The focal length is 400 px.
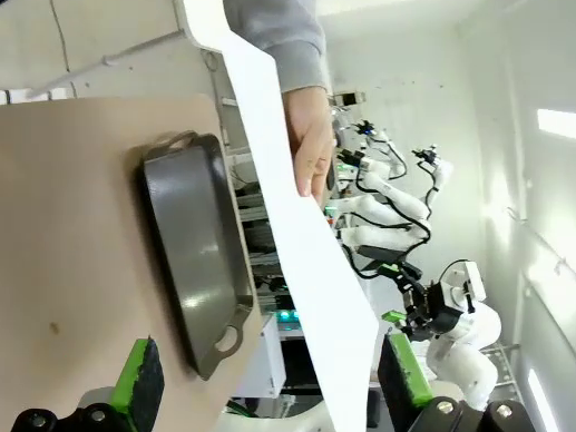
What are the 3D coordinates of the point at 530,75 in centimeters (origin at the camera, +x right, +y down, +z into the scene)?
(209.8, -118.8, 285.5)

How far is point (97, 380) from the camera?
413mm

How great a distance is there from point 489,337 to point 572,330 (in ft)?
8.657

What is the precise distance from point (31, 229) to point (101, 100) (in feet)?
0.711

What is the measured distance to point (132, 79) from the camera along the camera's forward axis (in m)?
2.070

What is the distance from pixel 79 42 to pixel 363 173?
163.6cm

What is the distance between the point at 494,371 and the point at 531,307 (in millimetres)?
3576

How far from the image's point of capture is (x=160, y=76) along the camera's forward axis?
2.391 m

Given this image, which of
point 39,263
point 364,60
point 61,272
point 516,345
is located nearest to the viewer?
point 39,263

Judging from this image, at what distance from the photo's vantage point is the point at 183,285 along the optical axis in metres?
0.636

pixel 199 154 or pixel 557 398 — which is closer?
pixel 199 154

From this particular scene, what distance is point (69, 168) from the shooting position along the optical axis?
420mm

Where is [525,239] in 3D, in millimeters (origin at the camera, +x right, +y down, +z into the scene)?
(2451, 247, 3641)

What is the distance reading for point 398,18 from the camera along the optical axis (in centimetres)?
401.4

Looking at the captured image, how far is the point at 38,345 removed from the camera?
0.337m

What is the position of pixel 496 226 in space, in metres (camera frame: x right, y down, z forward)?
(2.703, 0.138, 4.730)

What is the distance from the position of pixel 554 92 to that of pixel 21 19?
337.4 centimetres

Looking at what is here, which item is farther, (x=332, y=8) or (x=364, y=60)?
(x=364, y=60)

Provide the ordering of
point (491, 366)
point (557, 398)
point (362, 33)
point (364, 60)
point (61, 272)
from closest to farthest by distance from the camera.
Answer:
point (61, 272), point (491, 366), point (557, 398), point (362, 33), point (364, 60)

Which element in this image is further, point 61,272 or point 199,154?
point 199,154

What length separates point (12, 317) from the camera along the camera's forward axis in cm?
31.2

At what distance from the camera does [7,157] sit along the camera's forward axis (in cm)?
32.8

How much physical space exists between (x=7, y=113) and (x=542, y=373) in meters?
4.258
